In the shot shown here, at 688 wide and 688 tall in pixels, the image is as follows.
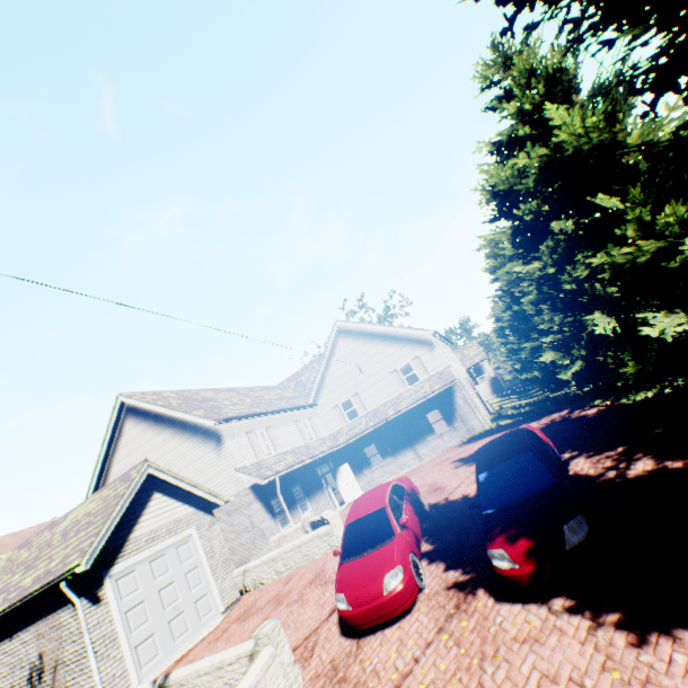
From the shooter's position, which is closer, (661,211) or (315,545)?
(661,211)

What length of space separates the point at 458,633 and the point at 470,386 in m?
23.6

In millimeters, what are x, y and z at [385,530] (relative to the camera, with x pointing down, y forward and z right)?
(4536, 8783, 995)

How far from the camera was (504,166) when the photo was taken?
48.3ft

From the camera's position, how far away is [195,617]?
11.9 m

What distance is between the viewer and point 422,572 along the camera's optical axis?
8.30 metres

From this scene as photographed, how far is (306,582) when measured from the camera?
11.0 metres

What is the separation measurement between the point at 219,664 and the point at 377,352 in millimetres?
19303

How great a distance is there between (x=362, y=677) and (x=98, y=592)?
798cm

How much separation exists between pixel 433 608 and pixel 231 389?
2285cm

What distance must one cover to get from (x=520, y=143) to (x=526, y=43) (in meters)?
2.27

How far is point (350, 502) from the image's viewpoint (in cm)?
2421

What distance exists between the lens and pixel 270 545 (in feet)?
52.8

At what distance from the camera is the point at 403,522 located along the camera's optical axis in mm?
8810

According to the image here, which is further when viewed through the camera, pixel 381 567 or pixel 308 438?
pixel 308 438

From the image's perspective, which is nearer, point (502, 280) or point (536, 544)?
point (536, 544)

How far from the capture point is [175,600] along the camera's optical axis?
11622 mm

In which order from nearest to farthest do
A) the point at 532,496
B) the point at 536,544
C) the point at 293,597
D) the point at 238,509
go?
the point at 536,544
the point at 532,496
the point at 293,597
the point at 238,509

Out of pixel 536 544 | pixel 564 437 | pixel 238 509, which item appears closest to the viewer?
pixel 536 544

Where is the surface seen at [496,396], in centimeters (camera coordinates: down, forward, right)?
(787, 5395, 2271)

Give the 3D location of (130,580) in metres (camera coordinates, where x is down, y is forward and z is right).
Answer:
(7.15, 10.88, -6.46)

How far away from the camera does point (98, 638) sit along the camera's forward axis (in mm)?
9492

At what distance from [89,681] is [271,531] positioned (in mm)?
7942
